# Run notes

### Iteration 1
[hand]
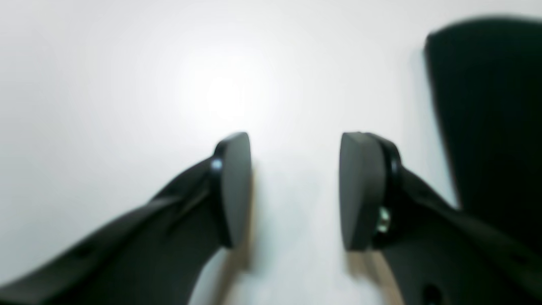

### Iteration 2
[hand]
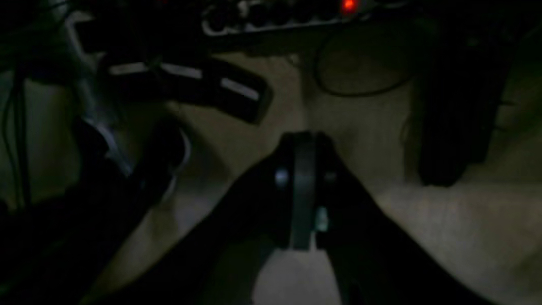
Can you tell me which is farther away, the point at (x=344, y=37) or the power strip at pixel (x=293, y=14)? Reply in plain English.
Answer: I'd go with the point at (x=344, y=37).
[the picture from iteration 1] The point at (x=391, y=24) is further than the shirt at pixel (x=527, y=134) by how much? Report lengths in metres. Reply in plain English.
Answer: That's about 0.044 m.
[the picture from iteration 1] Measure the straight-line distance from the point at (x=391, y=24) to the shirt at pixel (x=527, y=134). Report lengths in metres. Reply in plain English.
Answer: It comes to 0.093 m.
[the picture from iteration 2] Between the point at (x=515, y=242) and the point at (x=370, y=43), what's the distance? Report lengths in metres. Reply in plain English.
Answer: I'd say 0.612 m.
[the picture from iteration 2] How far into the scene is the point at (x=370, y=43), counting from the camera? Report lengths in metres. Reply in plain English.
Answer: Somewhere near 0.560 m.
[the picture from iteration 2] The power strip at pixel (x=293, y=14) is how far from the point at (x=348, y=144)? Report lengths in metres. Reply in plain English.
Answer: ~0.317 m
